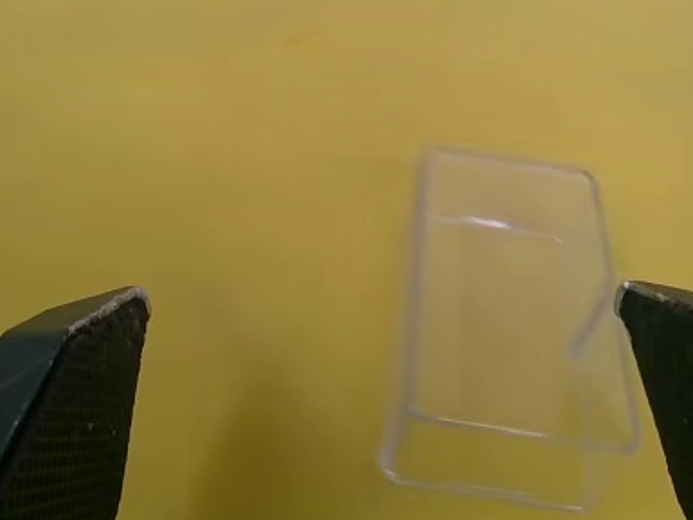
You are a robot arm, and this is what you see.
camera proximity the point at (92, 313) vs the point at (454, 242) - The point at (92, 313)
lens-to-point at (400, 474) distance - 0.111 m
range delta the point at (359, 324) minus the point at (6, 411) - 0.065 m
the point at (546, 515) depth value - 0.105 m
the point at (395, 472) distance from viewpoint - 0.111 m
